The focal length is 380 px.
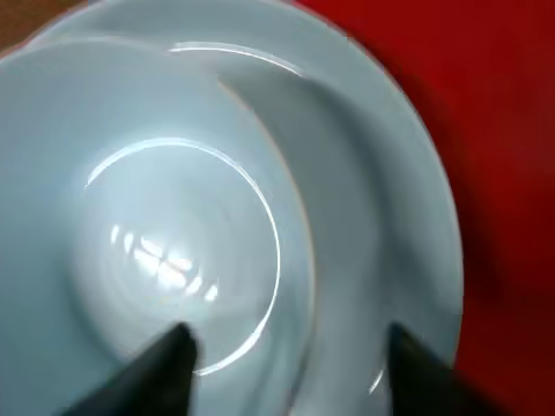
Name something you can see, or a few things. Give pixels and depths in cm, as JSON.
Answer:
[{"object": "pale blue plate", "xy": [407, 198], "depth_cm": 11.6}, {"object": "pale blue bowl", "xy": [141, 220], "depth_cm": 14.5}]

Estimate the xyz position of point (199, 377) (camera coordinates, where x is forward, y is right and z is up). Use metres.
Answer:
(0.139, -0.029, -0.062)

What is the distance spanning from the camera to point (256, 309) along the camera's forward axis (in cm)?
13.5

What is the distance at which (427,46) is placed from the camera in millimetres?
126

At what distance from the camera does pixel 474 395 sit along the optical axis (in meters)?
0.059

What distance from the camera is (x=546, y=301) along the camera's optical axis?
11.6 cm

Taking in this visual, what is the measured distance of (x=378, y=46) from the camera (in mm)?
130

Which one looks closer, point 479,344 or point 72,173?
point 479,344

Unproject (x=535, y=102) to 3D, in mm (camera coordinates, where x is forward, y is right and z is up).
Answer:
(118, 85, 35)

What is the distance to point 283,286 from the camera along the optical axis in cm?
13.3

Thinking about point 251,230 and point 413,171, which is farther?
point 251,230

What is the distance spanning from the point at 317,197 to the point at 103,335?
0.098m

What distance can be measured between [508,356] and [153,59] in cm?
15.7

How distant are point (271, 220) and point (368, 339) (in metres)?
0.053

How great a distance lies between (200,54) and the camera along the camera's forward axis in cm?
13.2

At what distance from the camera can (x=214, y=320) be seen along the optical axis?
138mm

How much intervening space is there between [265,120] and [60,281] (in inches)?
3.94
